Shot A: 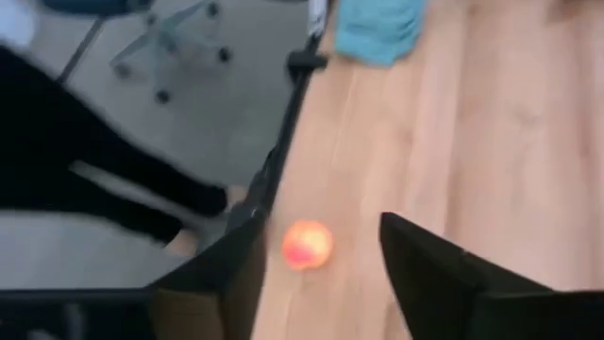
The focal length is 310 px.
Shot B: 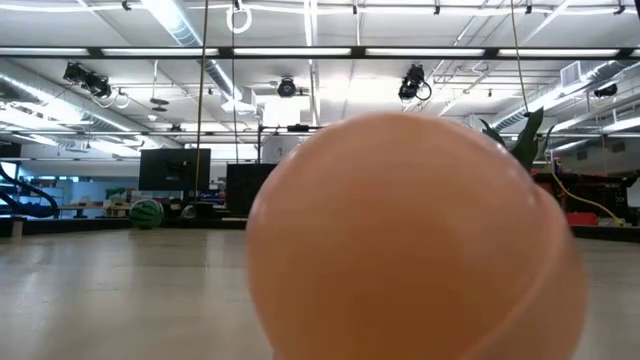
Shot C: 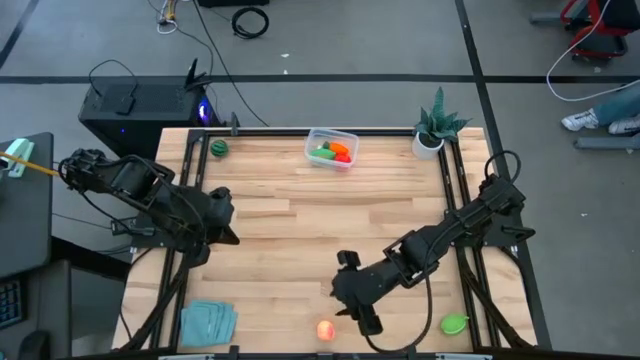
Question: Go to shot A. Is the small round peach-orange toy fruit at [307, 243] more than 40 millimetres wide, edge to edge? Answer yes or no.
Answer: yes

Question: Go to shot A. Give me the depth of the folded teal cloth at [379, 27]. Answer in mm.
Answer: 423 millimetres

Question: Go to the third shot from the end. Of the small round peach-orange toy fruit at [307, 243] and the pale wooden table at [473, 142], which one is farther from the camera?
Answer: the pale wooden table

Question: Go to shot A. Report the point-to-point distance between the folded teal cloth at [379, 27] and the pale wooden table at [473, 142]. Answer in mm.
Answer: 200 millimetres

